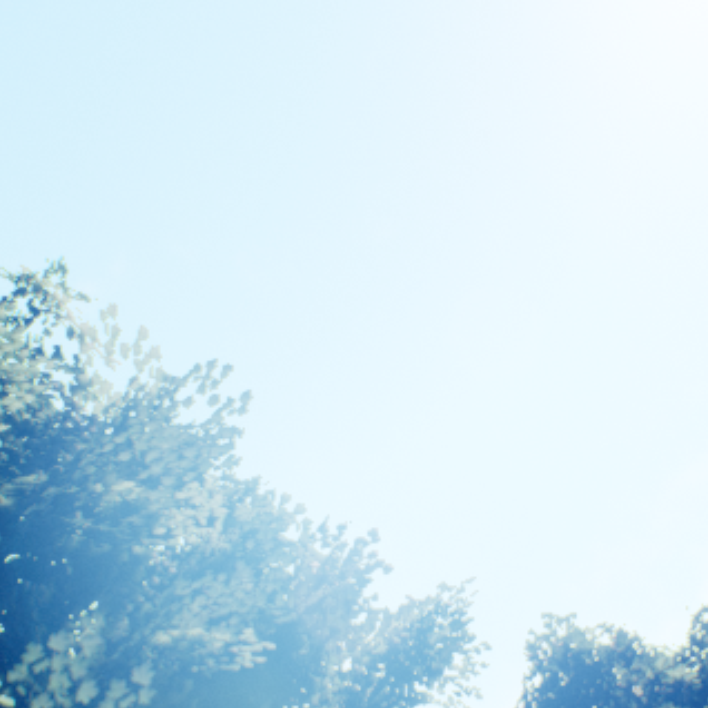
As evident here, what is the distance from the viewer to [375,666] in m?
31.5

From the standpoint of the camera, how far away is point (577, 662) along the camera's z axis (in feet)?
157

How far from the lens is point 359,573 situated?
100ft

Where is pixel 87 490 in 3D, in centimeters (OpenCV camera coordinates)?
(-774, 425, 2188)

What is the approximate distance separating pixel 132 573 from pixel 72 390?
931cm

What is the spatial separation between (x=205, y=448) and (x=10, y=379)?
791 centimetres

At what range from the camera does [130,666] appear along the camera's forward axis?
21730 millimetres

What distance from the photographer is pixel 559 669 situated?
46472mm

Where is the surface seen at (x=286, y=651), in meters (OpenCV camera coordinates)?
(-2.62, 12.07, 27.79)

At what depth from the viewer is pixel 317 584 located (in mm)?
30787

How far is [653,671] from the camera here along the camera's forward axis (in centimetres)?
4447

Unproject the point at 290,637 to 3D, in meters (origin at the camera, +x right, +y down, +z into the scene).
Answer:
(-2.43, 11.49, 27.73)

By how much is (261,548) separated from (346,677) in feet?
23.4

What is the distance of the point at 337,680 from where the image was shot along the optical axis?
29.4m

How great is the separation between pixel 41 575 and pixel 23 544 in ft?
5.13

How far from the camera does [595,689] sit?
46.4 meters
